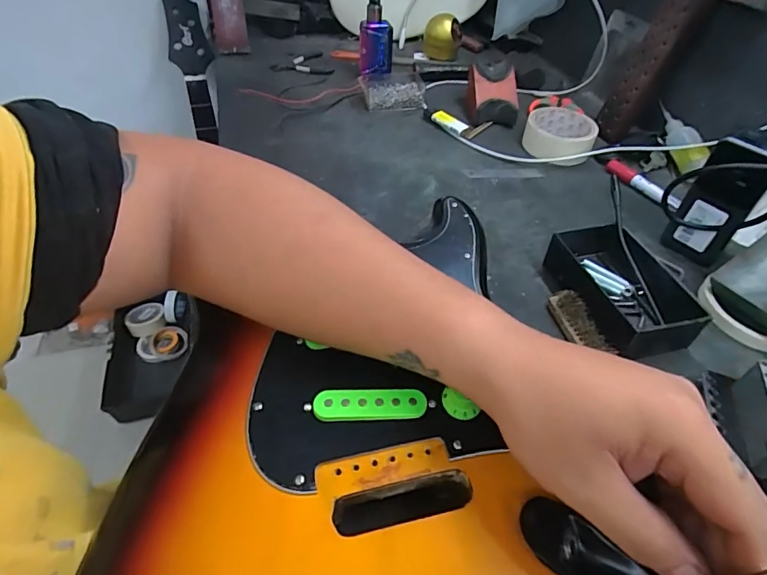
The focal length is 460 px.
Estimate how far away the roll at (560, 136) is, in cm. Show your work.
Edge pixels: (522, 136), (597, 136)
Physical span ≈ 10.2 cm
Apparent span = 597 - 522 = 75 px
Distance from the camera = focal length * physical span / apparent span = 460 * 10.2 / 75 = 62.6 cm
